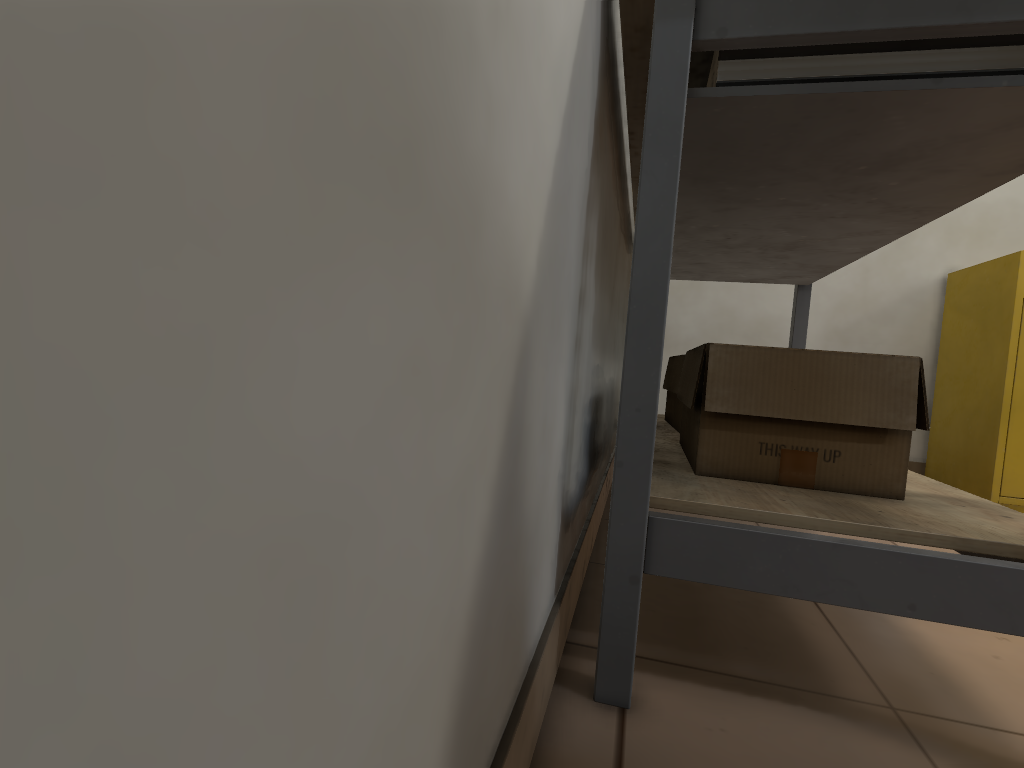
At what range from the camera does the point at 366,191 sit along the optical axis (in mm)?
160

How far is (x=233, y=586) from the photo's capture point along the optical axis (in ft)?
0.395

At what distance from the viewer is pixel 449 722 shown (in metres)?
0.290

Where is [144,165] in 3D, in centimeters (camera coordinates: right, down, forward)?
(-6.2, -3.7, 9.1)

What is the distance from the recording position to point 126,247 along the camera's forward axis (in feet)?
0.292

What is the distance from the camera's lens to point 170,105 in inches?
3.73

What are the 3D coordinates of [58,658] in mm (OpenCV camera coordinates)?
(-71, 43, 84)

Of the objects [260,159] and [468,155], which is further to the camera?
[468,155]

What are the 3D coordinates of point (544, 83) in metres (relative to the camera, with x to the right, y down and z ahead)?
(0.023, -0.209, 0.374)

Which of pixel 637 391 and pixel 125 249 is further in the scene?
pixel 637 391

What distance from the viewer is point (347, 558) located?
0.169 metres

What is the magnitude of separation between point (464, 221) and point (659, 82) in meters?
0.485

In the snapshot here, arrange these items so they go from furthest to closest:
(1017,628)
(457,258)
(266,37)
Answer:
(1017,628), (457,258), (266,37)

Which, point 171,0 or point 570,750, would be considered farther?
point 570,750

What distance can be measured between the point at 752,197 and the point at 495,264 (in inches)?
33.51

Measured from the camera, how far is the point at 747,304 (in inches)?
96.18

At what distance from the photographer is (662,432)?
1.351 m

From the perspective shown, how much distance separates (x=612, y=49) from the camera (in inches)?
30.43

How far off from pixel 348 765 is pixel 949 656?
3.308ft

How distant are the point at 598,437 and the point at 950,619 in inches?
27.30

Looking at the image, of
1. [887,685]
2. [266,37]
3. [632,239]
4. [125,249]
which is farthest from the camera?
[632,239]

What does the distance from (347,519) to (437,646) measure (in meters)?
0.127

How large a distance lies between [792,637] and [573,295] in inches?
26.10
